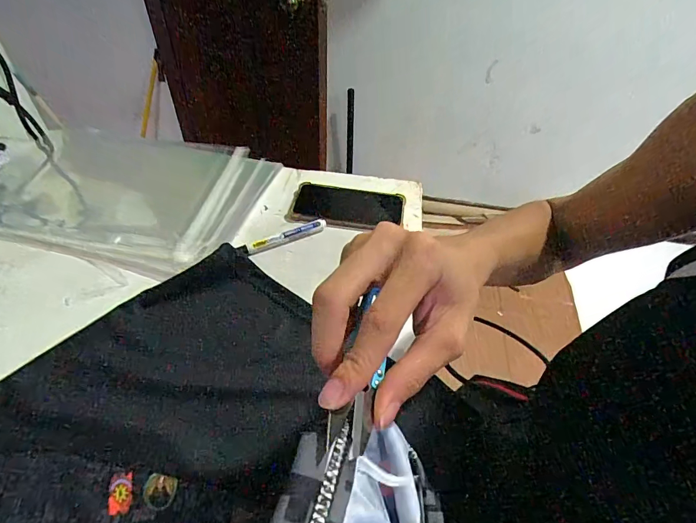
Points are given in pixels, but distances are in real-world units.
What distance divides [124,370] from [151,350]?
31mm

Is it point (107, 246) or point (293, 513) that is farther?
point (107, 246)

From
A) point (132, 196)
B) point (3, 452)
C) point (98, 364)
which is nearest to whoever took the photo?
point (3, 452)

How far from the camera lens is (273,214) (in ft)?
1.942

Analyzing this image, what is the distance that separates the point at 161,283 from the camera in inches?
18.90

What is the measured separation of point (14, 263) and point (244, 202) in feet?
0.965

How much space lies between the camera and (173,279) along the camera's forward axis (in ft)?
1.550

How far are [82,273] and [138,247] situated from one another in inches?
2.79

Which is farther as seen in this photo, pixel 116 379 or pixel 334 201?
pixel 334 201

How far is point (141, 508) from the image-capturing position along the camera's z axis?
0.320 m

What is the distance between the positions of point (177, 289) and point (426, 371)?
35.6 cm

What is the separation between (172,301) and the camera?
0.459 meters

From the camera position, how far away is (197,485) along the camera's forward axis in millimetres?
320

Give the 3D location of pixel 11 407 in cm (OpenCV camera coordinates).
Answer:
(-32.2, 13.9, 38.4)

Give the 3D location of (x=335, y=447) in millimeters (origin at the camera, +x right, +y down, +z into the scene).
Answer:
(-6, 80, 173)

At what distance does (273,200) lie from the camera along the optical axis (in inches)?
23.64

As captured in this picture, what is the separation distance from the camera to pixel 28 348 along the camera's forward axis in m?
0.435

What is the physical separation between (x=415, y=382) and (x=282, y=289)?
312mm

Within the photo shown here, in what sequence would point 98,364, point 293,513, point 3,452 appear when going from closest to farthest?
1. point 293,513
2. point 3,452
3. point 98,364

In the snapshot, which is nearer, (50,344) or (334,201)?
(50,344)

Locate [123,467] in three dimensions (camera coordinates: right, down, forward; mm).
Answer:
(-190, 173, 339)

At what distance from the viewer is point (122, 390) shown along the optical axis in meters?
0.398

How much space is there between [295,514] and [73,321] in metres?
0.424
